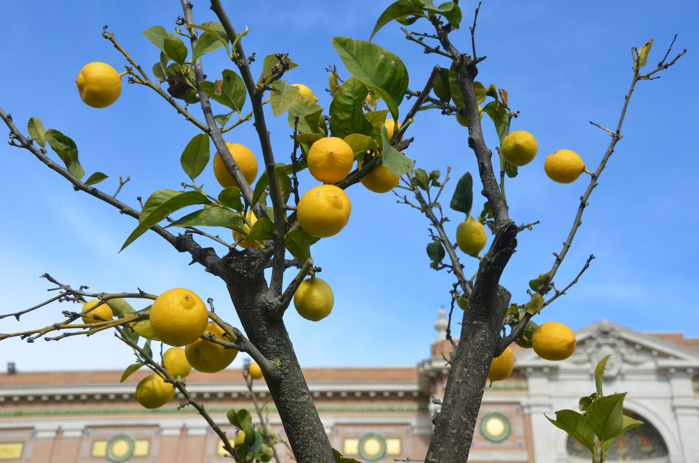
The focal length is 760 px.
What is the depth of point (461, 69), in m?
1.168
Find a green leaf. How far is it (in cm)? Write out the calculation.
Pixel: (166, 212)
Edges: (119, 250), (199, 192)
Apparent size = √((199 − 119)² + (250 − 192)²) = 99 px
Real size ≈ 10.6 cm
Depth = focal length × real size ÷ apparent size = 760 × 10.6 ÷ 99 = 81.4 cm
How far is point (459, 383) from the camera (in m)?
1.049
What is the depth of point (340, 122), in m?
0.921
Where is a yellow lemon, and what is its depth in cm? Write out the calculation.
Pixel: (178, 317)
Edges: (155, 334), (200, 299)
Apparent size = √((200 − 155)² + (334 − 299)²) = 57 px
Real size ≈ 6.5 cm
Depth = focal length × real size ÷ apparent size = 760 × 6.5 ÷ 57 = 86.7 cm
